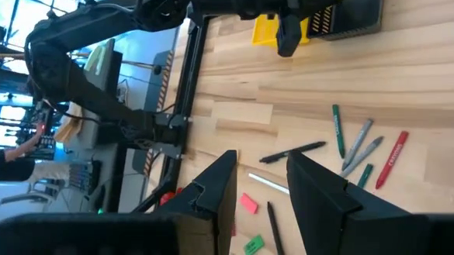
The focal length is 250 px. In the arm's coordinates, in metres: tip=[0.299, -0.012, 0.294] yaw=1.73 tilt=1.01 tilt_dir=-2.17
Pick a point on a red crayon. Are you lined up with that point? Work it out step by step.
Red crayon: at (399, 146)
Where the gripper would land, going straight down: (438, 175)
Gap right in the image ~ -0.036 m
Gap up in the image ~ 0.040 m
Image right, in the arm's axes = (cos(yaw), sin(yaw)) = (cos(1.73), sin(1.73)) = (-0.159, 0.987)
Image up, in the arm's axes = (-sin(yaw), cos(yaw)) = (-0.987, -0.159)
Move = gap right * image right + gap up * image up = -0.036 * (-0.159, 0.987) + 0.040 * (-0.987, -0.159) = (-0.034, -0.042) m
New position = tip + move = (0.299, -0.012) + (-0.034, -0.042) = (0.265, -0.054) m
Distance to move = sqrt((-0.034)**2 + (-0.042)**2) = 0.054 m
Lined up (within 0.02 m)? 0.054 >= 0.02, so no
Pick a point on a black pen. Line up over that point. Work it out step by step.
Black pen: at (275, 157)
Where the gripper would land, going straight down: (438, 175)
Gap right in the image ~ -0.249 m
Gap up in the image ~ 0.039 m
Image right, in the arm's axes = (cos(yaw), sin(yaw)) = (cos(1.73), sin(1.73)) = (-0.159, 0.987)
Image up, in the arm's axes = (-sin(yaw), cos(yaw)) = (-0.987, -0.159)
Move = gap right * image right + gap up * image up = -0.249 * (-0.159, 0.987) + 0.039 * (-0.987, -0.159) = (0.001, -0.252) m
New position = tip + move = (0.299, -0.012) + (0.001, -0.252) = (0.300, -0.264) m
Distance to move = sqrt(0.001**2 + (-0.252)**2) = 0.252 m
Lined up to begin with (within 0.02 m)? 0.252 >= 0.02, so no
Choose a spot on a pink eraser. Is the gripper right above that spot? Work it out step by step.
Pink eraser: at (251, 205)
Where the gripper would land, going straight down: (438, 175)
Gap right in the image ~ -0.314 m
Gap up in the image ~ -0.051 m
Image right, in the arm's axes = (cos(yaw), sin(yaw)) = (cos(1.73), sin(1.73)) = (-0.159, 0.987)
Image up, in the arm's axes = (-sin(yaw), cos(yaw)) = (-0.987, -0.159)
Move = gap right * image right + gap up * image up = -0.314 * (-0.159, 0.987) + (-0.051) * (-0.987, -0.159) = (0.100, -0.302) m
New position = tip + move = (0.299, -0.012) + (0.100, -0.302) = (0.399, -0.314) m
Distance to move = sqrt(0.100**2 + (-0.302)**2) = 0.318 m
Lined up (within 0.02 m)? 0.318 >= 0.02, so no
